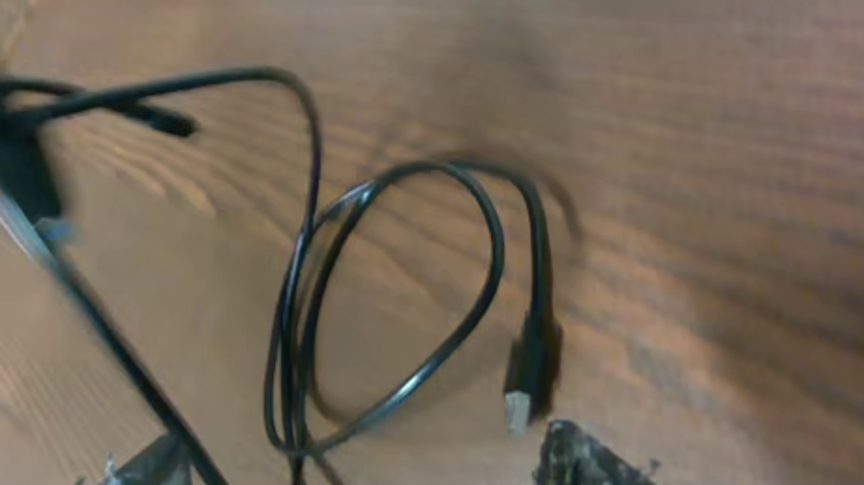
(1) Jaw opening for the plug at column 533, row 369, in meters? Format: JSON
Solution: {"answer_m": 0.017}
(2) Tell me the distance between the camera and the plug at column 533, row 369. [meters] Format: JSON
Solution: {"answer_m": 0.214}
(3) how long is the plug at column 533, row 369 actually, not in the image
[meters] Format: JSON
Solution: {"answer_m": 0.043}
